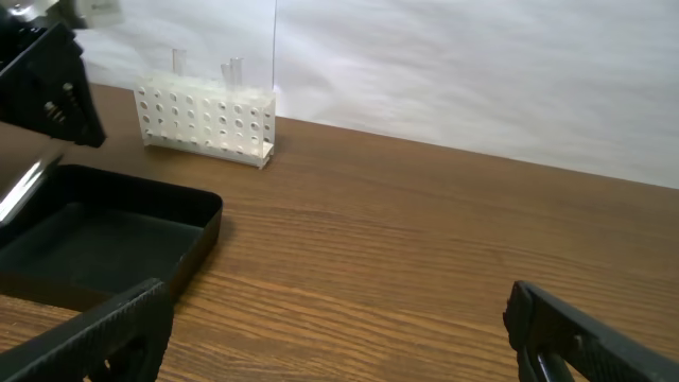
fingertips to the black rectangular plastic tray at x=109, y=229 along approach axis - 212 mm
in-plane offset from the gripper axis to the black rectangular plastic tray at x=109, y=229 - 234 mm left, 122 mm down
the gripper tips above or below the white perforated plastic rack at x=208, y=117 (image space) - below
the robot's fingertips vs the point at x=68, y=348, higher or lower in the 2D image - higher
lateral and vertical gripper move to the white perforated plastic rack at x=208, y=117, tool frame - 180 mm left, 55 mm down
